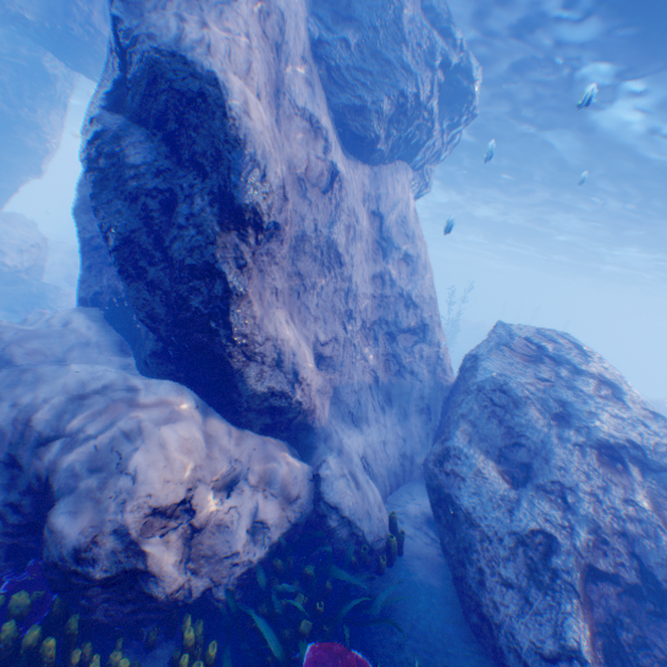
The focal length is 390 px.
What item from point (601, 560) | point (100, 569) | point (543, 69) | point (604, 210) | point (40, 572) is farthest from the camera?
point (604, 210)

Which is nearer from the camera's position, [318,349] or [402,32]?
[318,349]

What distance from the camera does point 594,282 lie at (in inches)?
1833

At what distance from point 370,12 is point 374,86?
144 cm

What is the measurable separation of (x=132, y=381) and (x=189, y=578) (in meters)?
2.55

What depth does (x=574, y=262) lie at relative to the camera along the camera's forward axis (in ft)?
124

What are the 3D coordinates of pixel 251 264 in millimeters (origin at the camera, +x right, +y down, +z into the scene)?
(-1057, -883, 5209)

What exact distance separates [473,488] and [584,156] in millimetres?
16120

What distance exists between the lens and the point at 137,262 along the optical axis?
5558 millimetres

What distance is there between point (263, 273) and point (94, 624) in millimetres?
4910

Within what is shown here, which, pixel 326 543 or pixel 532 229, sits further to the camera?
pixel 532 229

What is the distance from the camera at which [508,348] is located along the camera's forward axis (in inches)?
334

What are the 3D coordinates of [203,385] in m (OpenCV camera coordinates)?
(-1.98, 0.81, 6.07)

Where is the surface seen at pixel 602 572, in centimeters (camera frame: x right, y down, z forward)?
(397, 352, 536)

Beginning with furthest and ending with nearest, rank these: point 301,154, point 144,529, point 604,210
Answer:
1. point 604,210
2. point 301,154
3. point 144,529

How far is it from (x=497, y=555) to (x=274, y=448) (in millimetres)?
3664

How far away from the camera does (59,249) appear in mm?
26113

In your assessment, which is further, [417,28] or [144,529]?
[417,28]

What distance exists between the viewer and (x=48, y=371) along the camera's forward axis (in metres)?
5.23

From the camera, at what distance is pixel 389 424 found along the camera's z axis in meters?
8.89

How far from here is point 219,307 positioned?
16.9 ft

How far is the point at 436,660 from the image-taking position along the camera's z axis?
471cm

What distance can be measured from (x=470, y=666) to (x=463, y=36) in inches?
568
